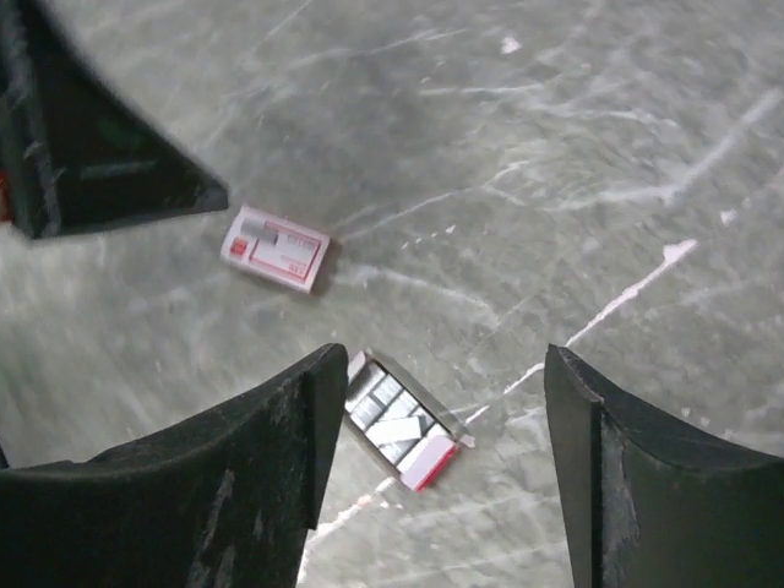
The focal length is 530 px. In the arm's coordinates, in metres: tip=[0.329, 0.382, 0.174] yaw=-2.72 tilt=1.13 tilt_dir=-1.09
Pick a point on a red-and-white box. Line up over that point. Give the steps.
Red-and-white box: at (273, 248)
Going straight down, the gripper lands at: (495, 396)
Error right in the image: about -0.137 m
Error up in the image: about 0.091 m
Image right, in the arm's axes = (cos(yaw), sin(yaw)) = (cos(-2.72), sin(-2.72)) = (-0.912, -0.409)
Image up, in the arm's axes = (-sin(yaw), cos(yaw)) = (0.409, -0.912)
Move = error right * image right + error up * image up = -0.137 * (-0.912, -0.409) + 0.091 * (0.409, -0.912) = (0.162, -0.027) m
Target = tip + move = (0.329, 0.382) + (0.162, -0.027) = (0.491, 0.355) m
Length of the move = sqrt(0.162^2 + (-0.027)^2) = 0.164 m
Already lined up (within 0.02 m)? 0.164 >= 0.02, so no
